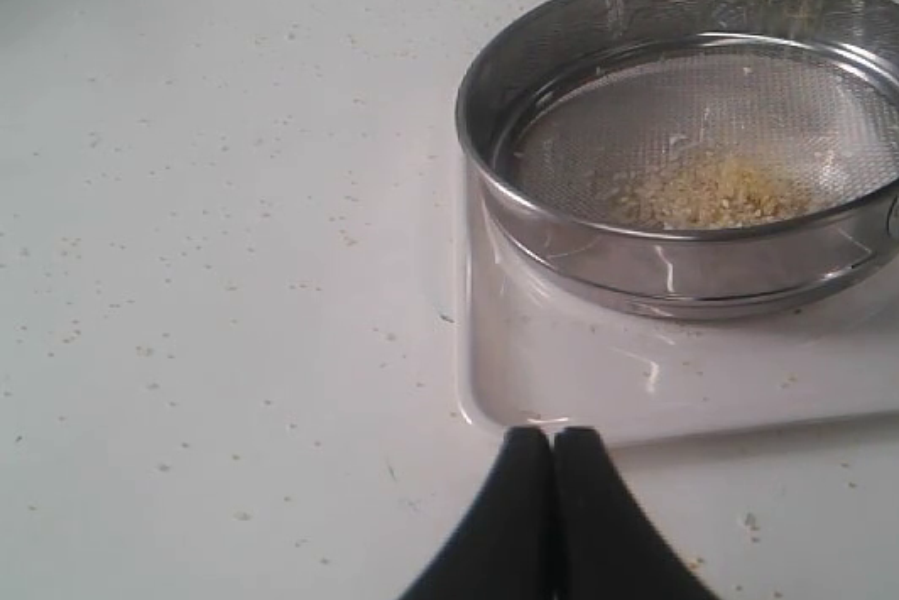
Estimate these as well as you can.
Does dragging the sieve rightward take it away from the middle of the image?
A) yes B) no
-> A) yes
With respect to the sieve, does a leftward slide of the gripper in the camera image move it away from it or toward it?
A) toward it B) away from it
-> B) away from it
